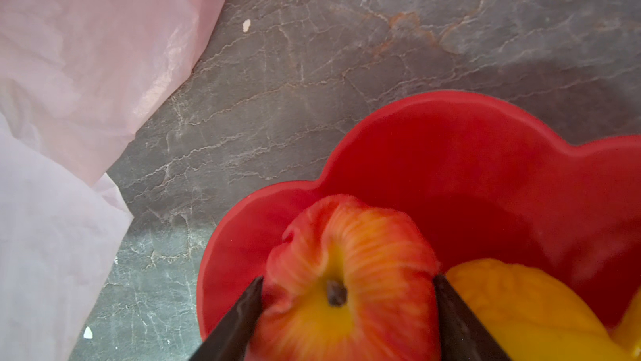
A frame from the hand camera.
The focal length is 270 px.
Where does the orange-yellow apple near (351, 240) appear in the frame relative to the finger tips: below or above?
Above
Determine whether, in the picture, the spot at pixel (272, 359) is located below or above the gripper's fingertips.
Below
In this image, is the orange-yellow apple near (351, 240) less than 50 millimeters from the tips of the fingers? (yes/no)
Yes
